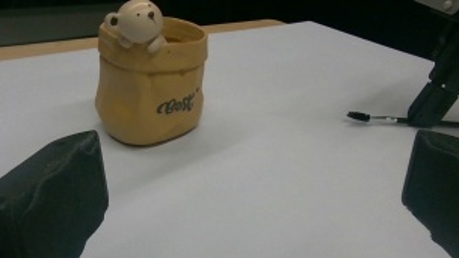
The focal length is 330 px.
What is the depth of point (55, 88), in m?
0.31
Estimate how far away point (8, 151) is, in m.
0.23
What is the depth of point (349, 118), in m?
0.34
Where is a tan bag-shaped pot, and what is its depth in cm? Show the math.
Pixel: (148, 100)
Opposite edges: (99, 79), (202, 83)
Apparent size = sqrt((202 - 99)^2 + (83 - 79)^2) = 103 px
Physical size: about 7.4 cm
Distance from the camera = focal length * physical size / apparent size = 330 * 7.4 / 103 = 23.7 cm
